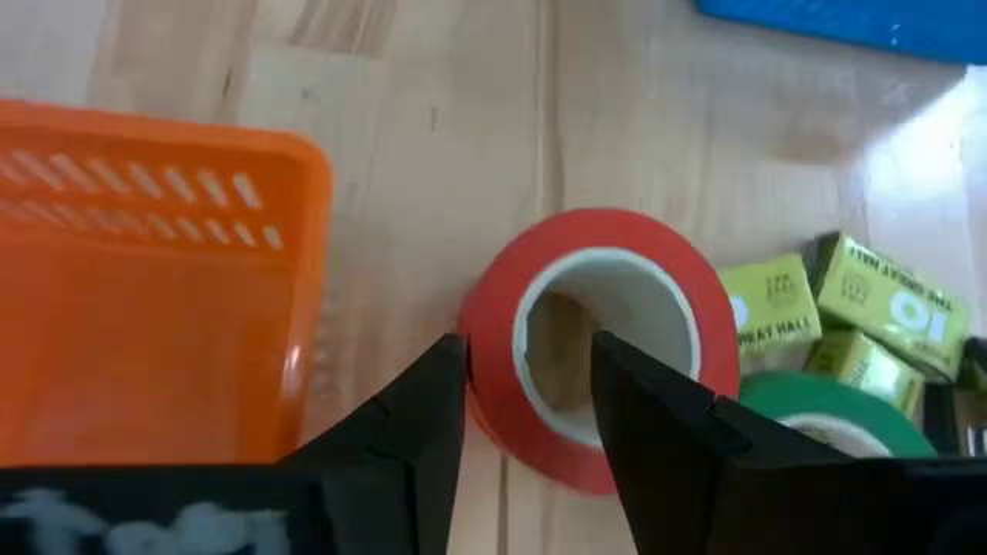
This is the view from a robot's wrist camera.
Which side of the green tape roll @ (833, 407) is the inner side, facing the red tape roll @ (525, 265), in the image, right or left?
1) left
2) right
1
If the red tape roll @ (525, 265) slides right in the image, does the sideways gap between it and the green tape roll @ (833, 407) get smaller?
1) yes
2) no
1
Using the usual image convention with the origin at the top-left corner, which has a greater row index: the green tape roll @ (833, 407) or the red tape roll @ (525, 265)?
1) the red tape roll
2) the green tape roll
2
